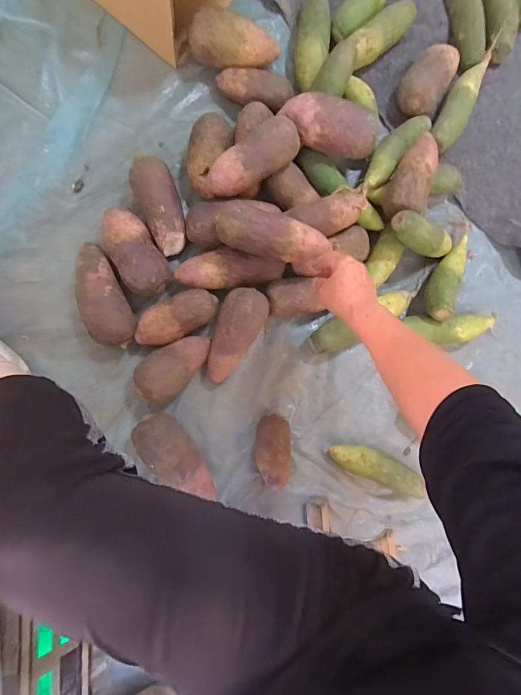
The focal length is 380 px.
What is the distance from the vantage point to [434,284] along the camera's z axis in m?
0.690

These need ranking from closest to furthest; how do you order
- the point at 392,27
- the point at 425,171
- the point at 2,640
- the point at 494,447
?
1. the point at 494,447
2. the point at 2,640
3. the point at 425,171
4. the point at 392,27

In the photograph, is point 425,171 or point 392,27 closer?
point 425,171

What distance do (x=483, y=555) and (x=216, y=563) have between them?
0.207 meters

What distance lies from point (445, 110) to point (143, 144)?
0.574m

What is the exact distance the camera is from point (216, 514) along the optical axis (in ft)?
1.118

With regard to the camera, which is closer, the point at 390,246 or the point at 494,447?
the point at 494,447

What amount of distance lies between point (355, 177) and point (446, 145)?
179 mm

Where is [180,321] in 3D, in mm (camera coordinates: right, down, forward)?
(-129, -41, 605)

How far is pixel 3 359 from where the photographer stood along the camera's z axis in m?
0.531

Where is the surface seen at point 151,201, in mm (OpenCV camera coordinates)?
(-174, -233, 601)

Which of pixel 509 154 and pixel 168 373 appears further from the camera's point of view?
pixel 509 154

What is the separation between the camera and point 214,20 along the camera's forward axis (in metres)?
0.609

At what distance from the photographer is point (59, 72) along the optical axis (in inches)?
25.60

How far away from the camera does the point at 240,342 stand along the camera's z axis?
622 millimetres

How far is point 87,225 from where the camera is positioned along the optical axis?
0.649 meters

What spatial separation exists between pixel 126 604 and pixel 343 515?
0.495 metres

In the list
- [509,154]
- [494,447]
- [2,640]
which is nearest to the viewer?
[494,447]

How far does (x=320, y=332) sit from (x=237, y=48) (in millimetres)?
509

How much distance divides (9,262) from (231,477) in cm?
52.1

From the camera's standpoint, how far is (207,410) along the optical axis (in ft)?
2.162

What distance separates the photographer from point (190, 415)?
65.5cm

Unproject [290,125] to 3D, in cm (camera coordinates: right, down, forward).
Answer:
(4.6, -34.2, 57.8)
